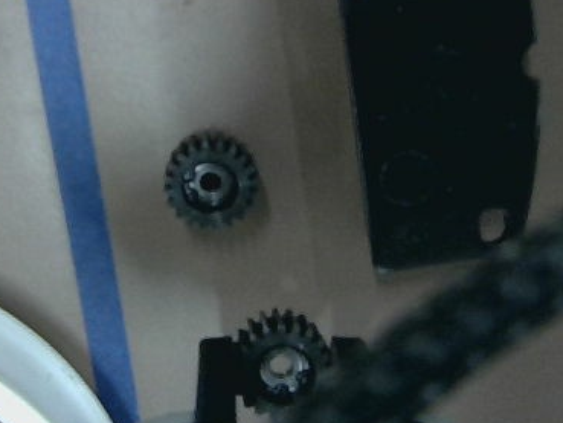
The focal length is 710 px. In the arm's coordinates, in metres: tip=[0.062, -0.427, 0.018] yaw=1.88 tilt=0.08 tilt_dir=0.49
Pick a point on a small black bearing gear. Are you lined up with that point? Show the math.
Small black bearing gear: pixel (211, 171)
Where the gripper would land: (274, 334)
Error right in the picture ≈ -0.015 m
Error up in the picture ≈ 0.046 m
Picture right, in the arm's axes = (cos(yaw), sin(yaw)) = (cos(1.88), sin(1.88)) = (-0.304, 0.953)
Picture up, in the arm's axes = (-sin(yaw), cos(yaw)) = (-0.953, -0.304)
Move = error right × picture right + error up × picture up = -0.015 × (-0.304, 0.953) + 0.046 × (-0.953, -0.304) = (-0.039, -0.028) m
Target = tip + move = (0.062, -0.427) + (-0.039, -0.028) = (0.023, -0.455) m
Distance to move = √((-0.039)² + (-0.028)²) = 0.048 m
Lined up (within 0.02 m)? 0.048 ≥ 0.02, so no
